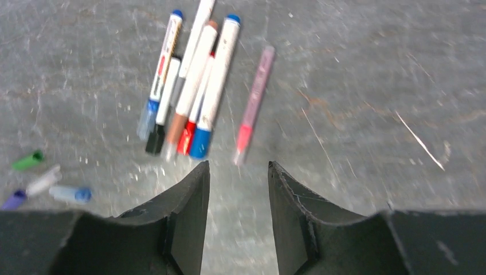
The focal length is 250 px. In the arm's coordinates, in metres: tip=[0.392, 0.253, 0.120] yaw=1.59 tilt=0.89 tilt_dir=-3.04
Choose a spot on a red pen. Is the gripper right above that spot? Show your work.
Red pen: at (262, 74)
Going straight down, the gripper lands at: (250, 154)
Error right in the image ≈ 0.013 m
Error up in the image ≈ 0.079 m
Image right, in the arm's axes = (cos(yaw), sin(yaw)) = (cos(1.59), sin(1.59)) = (-0.019, 1.000)
Image up, in the arm's axes = (-sin(yaw), cos(yaw)) = (-1.000, -0.019)
Move = error right * image right + error up * image up = 0.013 * (-0.019, 1.000) + 0.079 * (-1.000, -0.019) = (-0.079, 0.011) m
New position = tip + move = (0.392, 0.253) + (-0.079, 0.011) = (0.313, 0.264) m
Distance to move = sqrt((-0.079)^2 + 0.011^2) = 0.080 m
Lined up (within 0.02 m)? 0.080 >= 0.02, so no
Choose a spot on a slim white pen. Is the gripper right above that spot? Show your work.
Slim white pen: at (210, 32)
Going straight down, the gripper lands at: (250, 154)
Error right in the image ≈ -0.036 m
Error up in the image ≈ 0.117 m
Image right, in the arm's axes = (cos(yaw), sin(yaw)) = (cos(1.59), sin(1.59)) = (-0.019, 1.000)
Image up, in the arm's axes = (-sin(yaw), cos(yaw)) = (-1.000, -0.019)
Move = error right * image right + error up * image up = -0.036 * (-0.019, 1.000) + 0.117 * (-1.000, -0.019) = (-0.116, -0.038) m
New position = tip + move = (0.392, 0.253) + (-0.116, -0.038) = (0.276, 0.215) m
Distance to move = sqrt((-0.116)^2 + (-0.038)^2) = 0.122 m
Lined up (within 0.02 m)? 0.122 >= 0.02, so no
